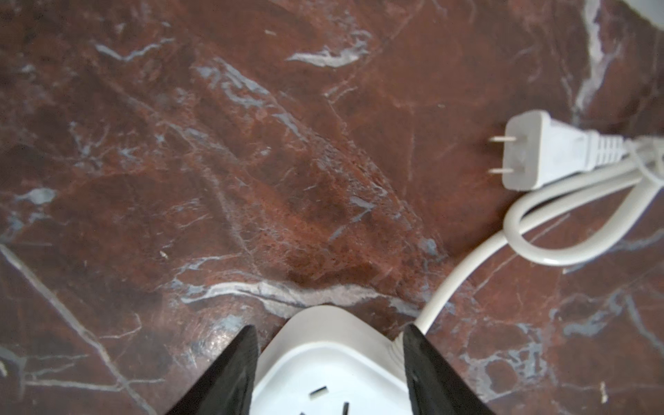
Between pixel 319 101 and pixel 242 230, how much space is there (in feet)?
0.230

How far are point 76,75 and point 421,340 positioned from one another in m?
0.182

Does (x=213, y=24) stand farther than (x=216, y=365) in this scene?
Yes

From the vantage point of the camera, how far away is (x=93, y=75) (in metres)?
0.109

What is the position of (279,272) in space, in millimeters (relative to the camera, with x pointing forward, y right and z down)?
(119, -26, 32)

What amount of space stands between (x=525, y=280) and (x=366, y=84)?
124 mm

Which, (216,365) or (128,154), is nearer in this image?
(216,365)

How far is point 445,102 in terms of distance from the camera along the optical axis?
0.366ft

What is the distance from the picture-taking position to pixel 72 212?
11.5 cm

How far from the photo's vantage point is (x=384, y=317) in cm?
12.2

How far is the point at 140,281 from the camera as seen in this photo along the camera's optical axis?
119mm

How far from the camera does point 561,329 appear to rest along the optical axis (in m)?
0.124

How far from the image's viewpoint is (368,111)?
11.2 cm

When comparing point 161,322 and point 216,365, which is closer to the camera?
point 216,365

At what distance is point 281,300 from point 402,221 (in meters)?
0.073

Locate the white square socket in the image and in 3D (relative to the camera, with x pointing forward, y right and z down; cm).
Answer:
(323, 370), at (9.4, -0.3, 6.2)

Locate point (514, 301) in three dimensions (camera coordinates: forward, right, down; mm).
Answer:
(122, 96, 47)

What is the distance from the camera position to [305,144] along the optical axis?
0.113 meters
